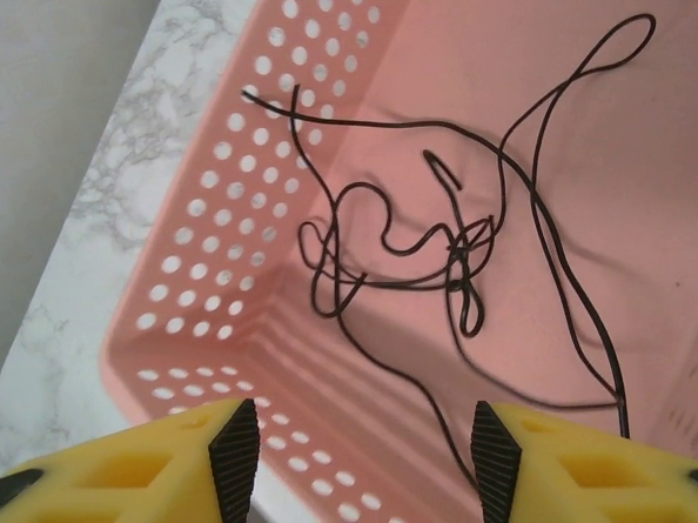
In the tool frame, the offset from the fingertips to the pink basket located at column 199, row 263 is 8.3 centimetres left, 3.7 centimetres down and 13.4 centimetres forward.
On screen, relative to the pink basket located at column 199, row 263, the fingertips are lower.
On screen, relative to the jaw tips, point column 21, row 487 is lower.
